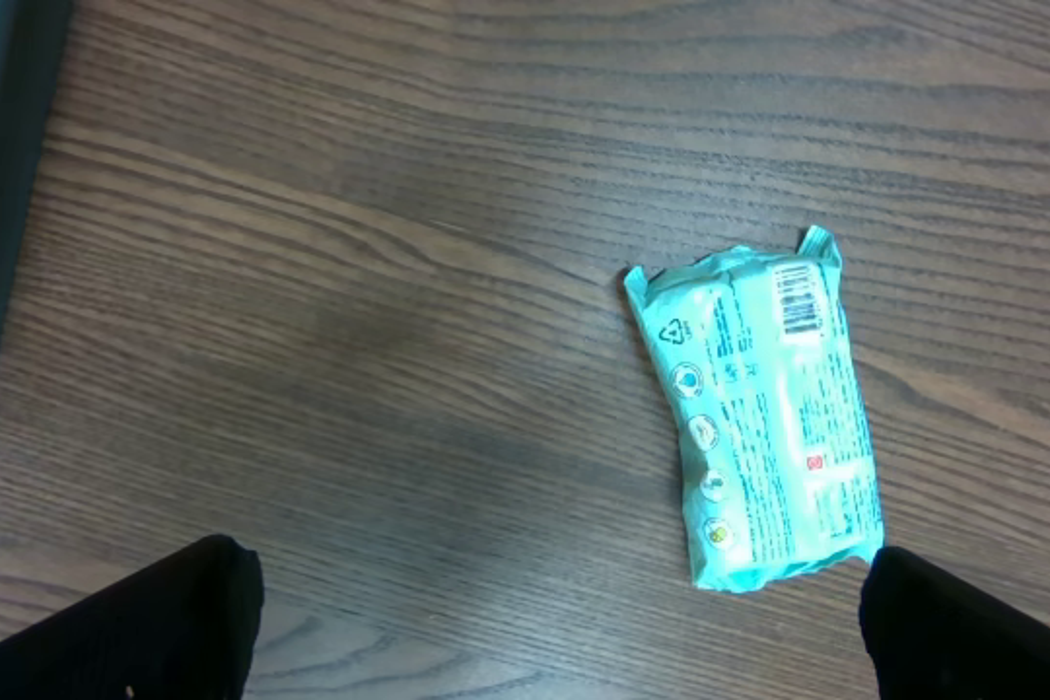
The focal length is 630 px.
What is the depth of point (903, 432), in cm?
25.3
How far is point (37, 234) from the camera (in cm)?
23.3
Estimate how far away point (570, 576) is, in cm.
25.5
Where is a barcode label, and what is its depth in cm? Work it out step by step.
Location: (794, 279)
Endpoints: (794, 267), (803, 337)
Span in the image = √((803 - 794)² + (337 - 267)²) = 71 px
Physical span ≈ 2.5 cm
Distance = focal length · physical span / span in the image = 630 · 2.5 / 71 = 22.2 cm
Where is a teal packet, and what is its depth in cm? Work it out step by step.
Location: (741, 321)
Endpoints: (728, 252), (802, 572)
Span in the image = √((802 - 728)² + (572 - 252)²) = 328 px
Physical span ≈ 12.1 cm
Distance = focal length · physical span / span in the image = 630 · 12.1 / 328 = 23.2 cm
